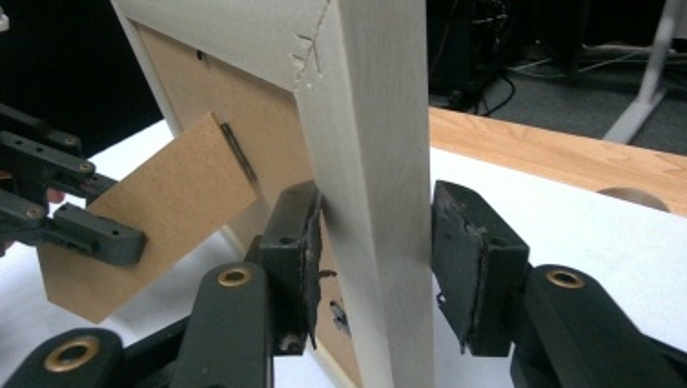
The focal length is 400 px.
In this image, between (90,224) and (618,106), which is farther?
(618,106)

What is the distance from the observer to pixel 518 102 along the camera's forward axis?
161.7cm

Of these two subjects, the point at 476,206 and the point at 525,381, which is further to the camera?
the point at 476,206

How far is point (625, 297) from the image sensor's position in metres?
0.22

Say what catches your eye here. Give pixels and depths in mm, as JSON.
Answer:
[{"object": "stand", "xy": [150, 215], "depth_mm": 205}]

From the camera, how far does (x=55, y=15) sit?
678mm

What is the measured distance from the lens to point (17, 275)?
34.9cm

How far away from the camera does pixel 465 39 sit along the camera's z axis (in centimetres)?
146.3

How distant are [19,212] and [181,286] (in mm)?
142

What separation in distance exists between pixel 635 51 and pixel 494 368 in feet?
6.43

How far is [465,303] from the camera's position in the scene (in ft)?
0.26

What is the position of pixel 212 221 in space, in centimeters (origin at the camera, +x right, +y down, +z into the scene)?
(-6.6, 1.4, 19.9)

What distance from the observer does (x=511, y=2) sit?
169.3 cm

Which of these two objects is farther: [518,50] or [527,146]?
[518,50]

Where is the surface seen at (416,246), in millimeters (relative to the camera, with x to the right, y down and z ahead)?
(17, 13, 95)

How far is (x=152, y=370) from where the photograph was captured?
0.204 ft

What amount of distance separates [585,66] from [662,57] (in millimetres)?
371
